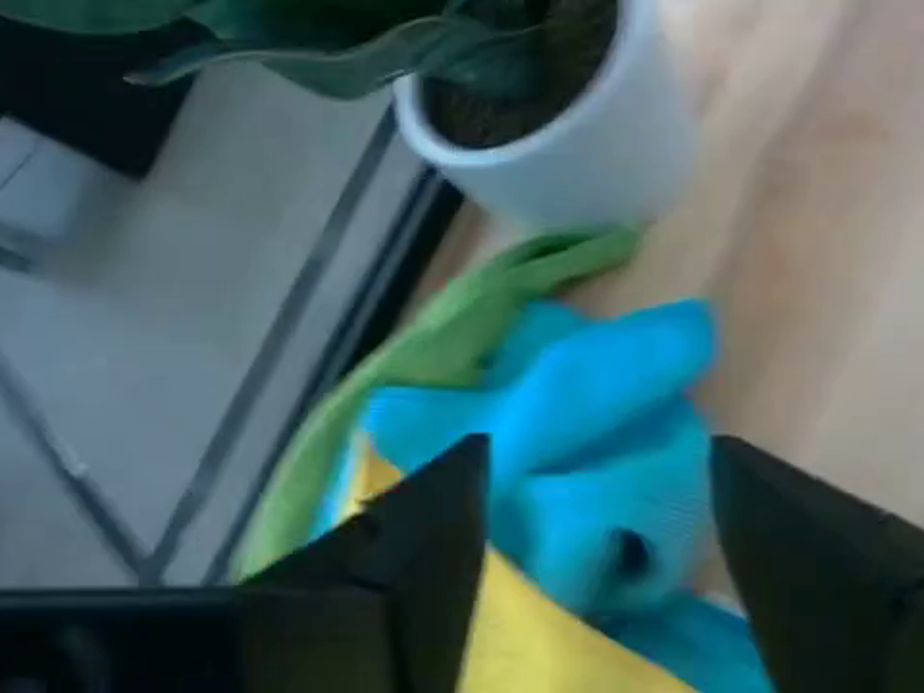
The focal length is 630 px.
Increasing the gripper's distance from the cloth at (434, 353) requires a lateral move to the right.
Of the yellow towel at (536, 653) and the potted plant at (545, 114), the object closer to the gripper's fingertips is the yellow towel.
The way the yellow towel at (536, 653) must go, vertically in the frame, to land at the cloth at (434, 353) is up.
